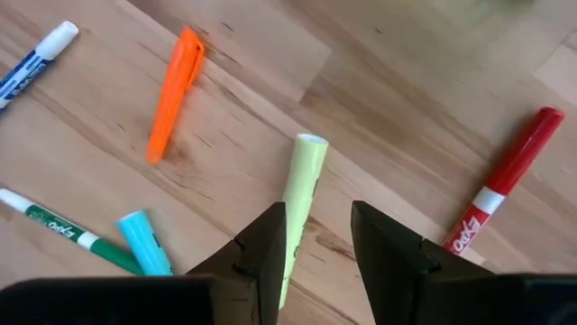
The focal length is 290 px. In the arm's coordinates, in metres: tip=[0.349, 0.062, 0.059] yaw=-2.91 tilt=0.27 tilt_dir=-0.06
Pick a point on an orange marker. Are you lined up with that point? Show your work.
Orange marker: pixel (174, 92)
Spot straight below the gripper: (340, 162)
Error right in the picture ≈ -0.099 m
Error up in the picture ≈ 0.040 m
Picture right, in the arm's axes = (cos(yaw), sin(yaw)) = (cos(-2.91), sin(-2.91)) = (-0.973, -0.230)
Picture up, in the arm's axes = (-sin(yaw), cos(yaw)) = (0.230, -0.973)
Move = error right × picture right + error up × picture up = -0.099 × (-0.973, -0.230) + 0.040 × (0.230, -0.973) = (0.106, -0.016) m
Target = tip + move = (0.349, 0.062) + (0.106, -0.016) = (0.455, 0.046) m
Length of the move = √(0.106² + (-0.016)²) = 0.107 m
Lined up (within 0.02 m)? 0.107 ≥ 0.02, so no
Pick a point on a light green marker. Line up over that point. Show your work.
Light green marker: pixel (300, 195)
Spot straight below the gripper: (340, 162)
Error right in the picture ≈ -0.022 m
Error up in the picture ≈ -0.018 m
Picture right, in the arm's axes = (cos(yaw), sin(yaw)) = (cos(-2.91), sin(-2.91)) = (-0.973, -0.230)
Picture up, in the arm's axes = (-sin(yaw), cos(yaw)) = (0.230, -0.973)
Move = error right × picture right + error up × picture up = -0.022 × (-0.973, -0.230) + (-0.018) × (0.230, -0.973) = (0.017, 0.023) m
Target = tip + move = (0.349, 0.062) + (0.017, 0.023) = (0.366, 0.085) m
Length of the move = √(0.017² + 0.023²) = 0.029 m
Already lined up (within 0.02 m)? 0.029 ≥ 0.02, so no
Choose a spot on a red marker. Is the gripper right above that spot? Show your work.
Red marker: pixel (507, 179)
Spot straight below the gripper: (340, 162)
Error right in the picture ≈ 0.086 m
Error up in the picture ≈ -0.002 m
Picture right, in the arm's axes = (cos(yaw), sin(yaw)) = (cos(-2.91), sin(-2.91)) = (-0.973, -0.230)
Picture up, in the arm's axes = (-sin(yaw), cos(yaw)) = (0.230, -0.973)
Move = error right × picture right + error up × picture up = 0.086 × (-0.973, -0.230) + (-0.002) × (0.230, -0.973) = (-0.084, -0.018) m
Target = tip + move = (0.349, 0.062) + (-0.084, -0.018) = (0.265, 0.044) m
Length of the move = √((-0.084)² + (-0.018)²) = 0.086 m
Lined up (within 0.02 m)? 0.086 ≥ 0.02, so no
